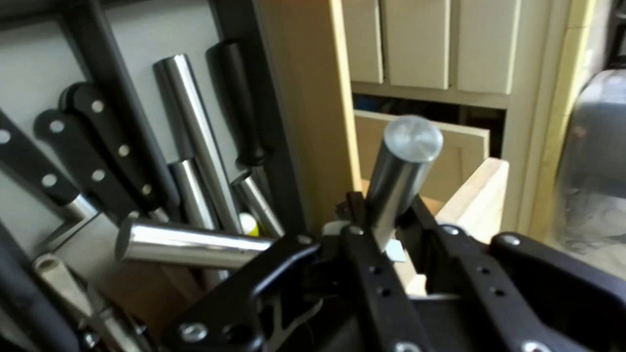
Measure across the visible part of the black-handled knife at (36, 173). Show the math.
True span: about 1.8 cm
Opposite edges: (27, 183), (49, 161)
Apparent span = sqrt((49 - 27)^2 + (183 - 161)^2) = 31 px
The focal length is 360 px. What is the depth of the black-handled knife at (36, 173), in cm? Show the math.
Depth = focal length * true span / apparent span = 360 * 1.8 / 31 = 20.9 cm
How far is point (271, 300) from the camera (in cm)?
9.9
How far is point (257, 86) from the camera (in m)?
0.31
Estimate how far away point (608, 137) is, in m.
0.63
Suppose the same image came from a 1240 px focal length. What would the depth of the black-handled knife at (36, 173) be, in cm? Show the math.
Depth = focal length * true span / apparent span = 1240 * 1.8 / 31 = 72.0 cm
